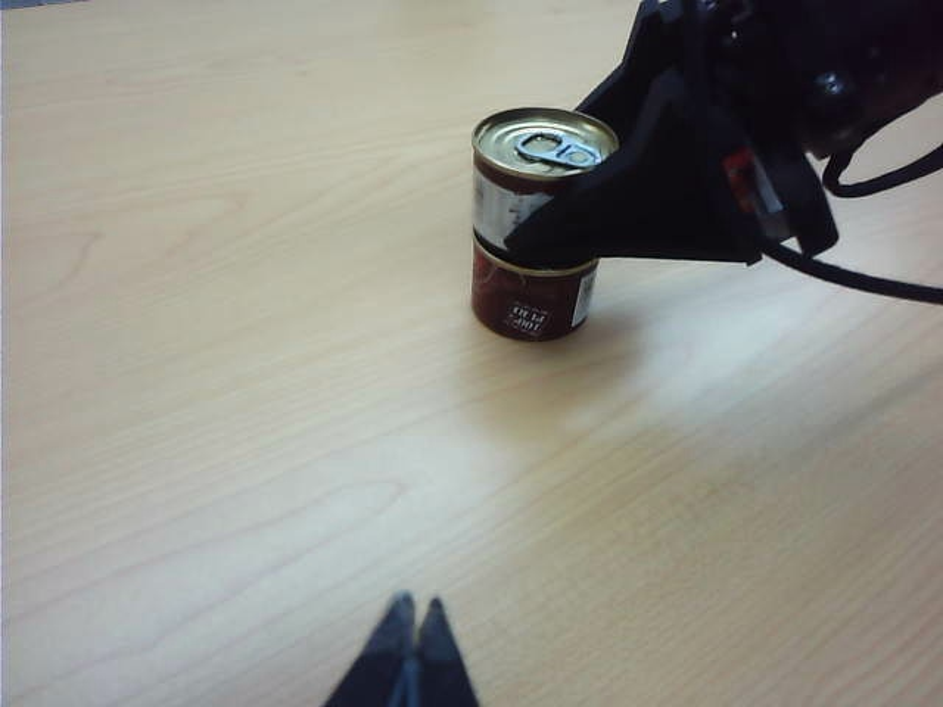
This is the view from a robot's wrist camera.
Is the short dark-labelled tin can at column 528, row 148 on the gripper's line, within 2 cm?
Options: Yes | No
-> No
With 30 cm more along my pointing direction, would I still be short of the short dark-labelled tin can at column 528, row 148?
Options: Yes | No
-> No
